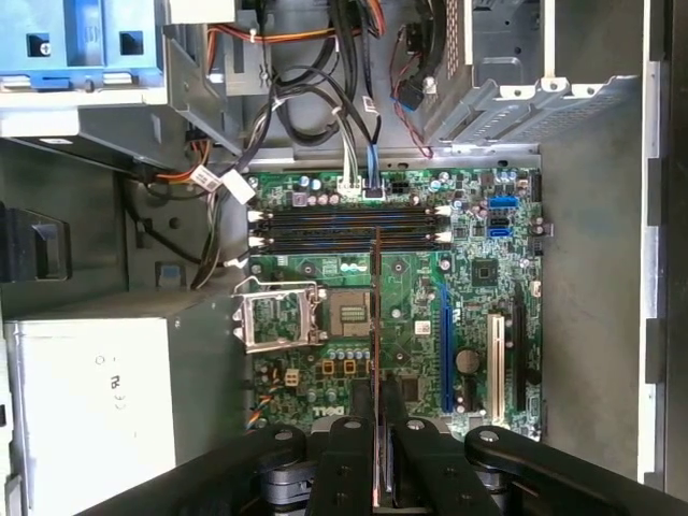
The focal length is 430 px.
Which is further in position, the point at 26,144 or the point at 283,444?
the point at 26,144

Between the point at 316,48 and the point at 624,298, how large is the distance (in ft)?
0.956

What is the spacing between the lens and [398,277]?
354mm

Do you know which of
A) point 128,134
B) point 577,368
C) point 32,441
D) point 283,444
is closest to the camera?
point 283,444

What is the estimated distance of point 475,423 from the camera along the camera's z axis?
0.360 m

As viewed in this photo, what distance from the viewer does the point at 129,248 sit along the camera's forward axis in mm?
362

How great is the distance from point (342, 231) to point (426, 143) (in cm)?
10.1

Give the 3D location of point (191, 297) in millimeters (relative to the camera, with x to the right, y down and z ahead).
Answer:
(-104, 24, 289)

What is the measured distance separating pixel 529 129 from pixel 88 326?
0.304 meters

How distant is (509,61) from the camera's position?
1.159 ft

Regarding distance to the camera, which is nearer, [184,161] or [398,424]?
[398,424]

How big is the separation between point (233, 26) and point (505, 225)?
0.831 feet

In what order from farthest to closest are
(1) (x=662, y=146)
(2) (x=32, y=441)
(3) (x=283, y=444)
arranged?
(2) (x=32, y=441), (1) (x=662, y=146), (3) (x=283, y=444)

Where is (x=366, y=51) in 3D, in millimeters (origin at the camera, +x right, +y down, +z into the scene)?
(17, -170, 340)

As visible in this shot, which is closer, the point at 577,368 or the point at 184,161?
the point at 577,368

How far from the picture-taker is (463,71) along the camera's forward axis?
22.8 cm

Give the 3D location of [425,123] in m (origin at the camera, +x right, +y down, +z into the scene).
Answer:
(0.064, -0.112, 0.339)

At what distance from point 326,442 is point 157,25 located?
0.641 ft

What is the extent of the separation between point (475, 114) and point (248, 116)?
0.607ft

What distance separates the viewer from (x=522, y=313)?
1.147 ft

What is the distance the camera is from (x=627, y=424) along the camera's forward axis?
25.7cm

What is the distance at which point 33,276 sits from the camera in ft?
0.707

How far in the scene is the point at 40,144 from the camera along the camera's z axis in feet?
0.731
